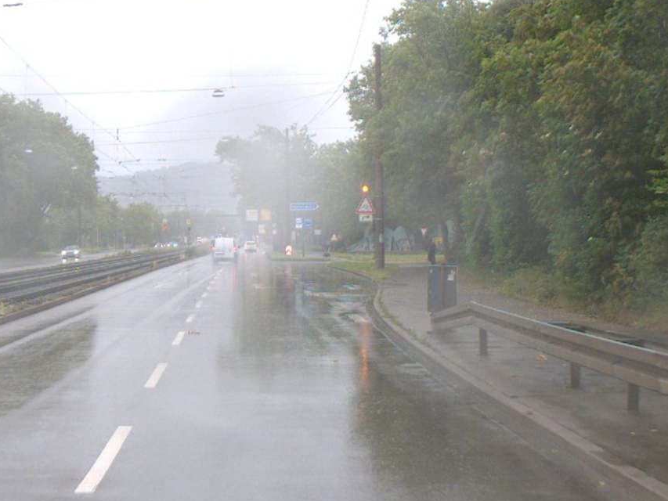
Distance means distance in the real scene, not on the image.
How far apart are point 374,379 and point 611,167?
153 feet

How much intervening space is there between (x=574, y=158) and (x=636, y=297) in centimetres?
295

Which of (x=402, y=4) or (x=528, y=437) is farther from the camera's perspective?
(x=402, y=4)

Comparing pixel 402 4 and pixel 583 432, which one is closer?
pixel 583 432

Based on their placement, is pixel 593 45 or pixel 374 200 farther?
pixel 374 200

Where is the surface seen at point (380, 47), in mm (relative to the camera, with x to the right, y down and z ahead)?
(2913, -11999, 78310)

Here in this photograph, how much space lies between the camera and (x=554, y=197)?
2985 cm

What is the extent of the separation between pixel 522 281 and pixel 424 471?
25.1 metres

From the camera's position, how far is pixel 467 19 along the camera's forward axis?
67561 mm

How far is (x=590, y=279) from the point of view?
81.6ft

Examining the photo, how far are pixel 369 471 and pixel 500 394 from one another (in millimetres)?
4368

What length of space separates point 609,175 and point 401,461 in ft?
49.7

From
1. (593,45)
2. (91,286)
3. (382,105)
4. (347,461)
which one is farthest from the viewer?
(382,105)

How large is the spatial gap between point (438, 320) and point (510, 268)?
16.0m

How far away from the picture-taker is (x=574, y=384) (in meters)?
13.5

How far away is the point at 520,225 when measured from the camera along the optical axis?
36.7 m

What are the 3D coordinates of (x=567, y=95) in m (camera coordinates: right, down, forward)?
(4.27, -2.71, 23.39)

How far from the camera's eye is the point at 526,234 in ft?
121

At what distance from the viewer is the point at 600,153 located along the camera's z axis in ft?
78.2

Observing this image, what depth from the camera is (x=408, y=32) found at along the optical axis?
6639 centimetres

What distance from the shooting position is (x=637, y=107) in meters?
23.3

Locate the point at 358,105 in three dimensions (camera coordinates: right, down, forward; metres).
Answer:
(1.50, -8.74, 79.97)

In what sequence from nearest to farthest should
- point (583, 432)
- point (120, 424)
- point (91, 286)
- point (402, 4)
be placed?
point (583, 432), point (120, 424), point (91, 286), point (402, 4)
